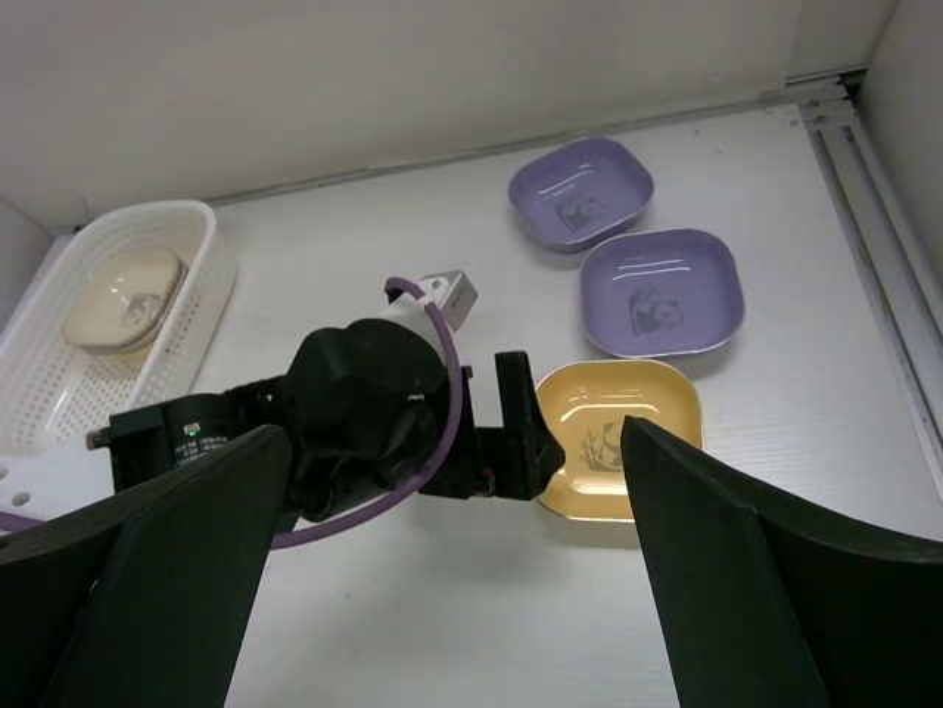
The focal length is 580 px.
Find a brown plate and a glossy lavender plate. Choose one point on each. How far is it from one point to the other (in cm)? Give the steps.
Brown plate: at (587, 397), depth ≈ 52.3 cm
Glossy lavender plate: at (663, 295), depth ≈ 56.9 cm
Offset in the image plane ≈ 12.8 cm
Depth offset = 56.9 − 52.3 = 4.6 cm
Total distance = √(offset in the image plane² + depth offset²) = √(12.8² + 4.6²) = 13.6 cm
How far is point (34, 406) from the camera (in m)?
0.696
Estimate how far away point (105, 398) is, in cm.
70.4
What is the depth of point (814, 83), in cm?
67.9
